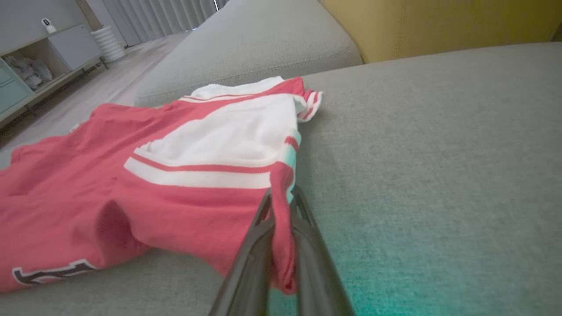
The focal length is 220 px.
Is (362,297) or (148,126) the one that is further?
(148,126)

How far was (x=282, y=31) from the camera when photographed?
0.512 meters

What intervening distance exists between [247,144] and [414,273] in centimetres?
11.0

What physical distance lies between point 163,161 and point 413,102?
0.657 feet

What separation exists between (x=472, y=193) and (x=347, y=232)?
0.072 m

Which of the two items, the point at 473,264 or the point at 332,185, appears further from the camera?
the point at 332,185

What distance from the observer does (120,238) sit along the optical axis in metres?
0.114

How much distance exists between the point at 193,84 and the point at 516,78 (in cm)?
51.2

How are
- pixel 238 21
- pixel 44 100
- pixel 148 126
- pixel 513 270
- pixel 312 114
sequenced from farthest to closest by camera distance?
pixel 44 100 → pixel 238 21 → pixel 148 126 → pixel 312 114 → pixel 513 270

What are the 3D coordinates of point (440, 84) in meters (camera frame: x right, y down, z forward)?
(0.148, -0.085, 0.197)

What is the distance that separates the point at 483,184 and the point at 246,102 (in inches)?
6.65

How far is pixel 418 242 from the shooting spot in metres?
0.104

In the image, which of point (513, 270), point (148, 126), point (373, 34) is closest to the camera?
point (513, 270)

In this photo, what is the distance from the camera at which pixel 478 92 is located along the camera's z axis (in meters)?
0.177

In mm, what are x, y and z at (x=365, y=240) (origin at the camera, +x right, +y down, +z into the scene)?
(43, 33, 109)

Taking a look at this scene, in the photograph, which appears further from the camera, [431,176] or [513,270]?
[431,176]

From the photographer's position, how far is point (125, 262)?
129 millimetres

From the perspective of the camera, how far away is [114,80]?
78.81 inches

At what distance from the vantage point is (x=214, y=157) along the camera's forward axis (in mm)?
130

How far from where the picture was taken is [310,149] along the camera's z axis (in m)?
0.162

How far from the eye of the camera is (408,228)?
109mm

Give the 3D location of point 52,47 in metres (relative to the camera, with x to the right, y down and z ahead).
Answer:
(-2.122, -1.194, 1.870)

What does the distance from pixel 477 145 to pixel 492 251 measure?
0.244ft
